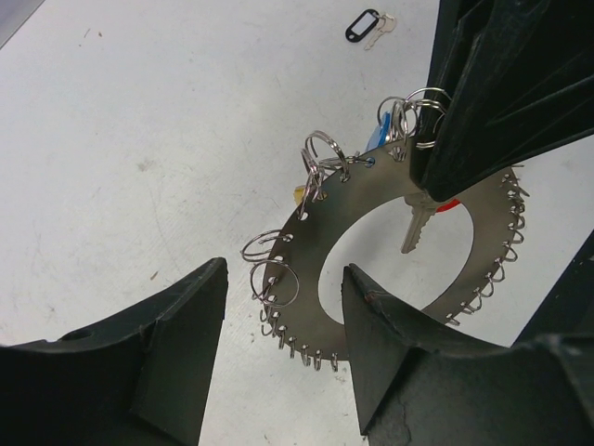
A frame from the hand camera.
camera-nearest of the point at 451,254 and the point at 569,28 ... the point at 569,28
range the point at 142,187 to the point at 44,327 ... 192mm
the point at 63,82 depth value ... 448mm
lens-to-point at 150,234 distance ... 414mm
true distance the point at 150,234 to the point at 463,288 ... 334mm
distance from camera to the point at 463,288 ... 208mm
